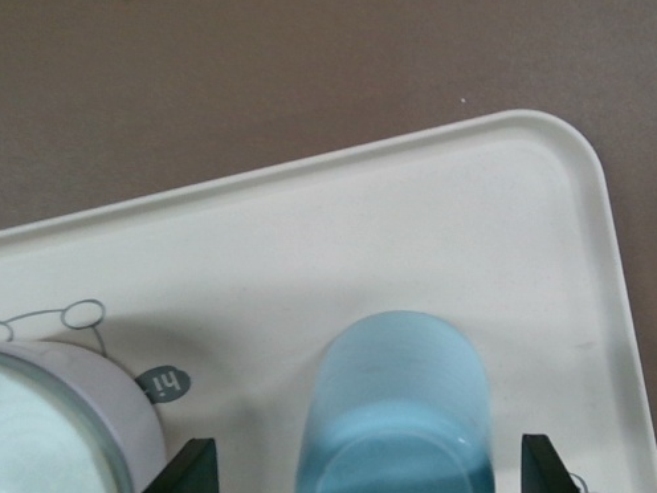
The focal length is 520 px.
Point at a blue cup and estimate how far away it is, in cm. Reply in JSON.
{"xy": [396, 439], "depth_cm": 13.4}
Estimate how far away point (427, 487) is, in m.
0.134
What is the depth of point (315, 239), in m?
0.215
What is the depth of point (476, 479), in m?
0.136
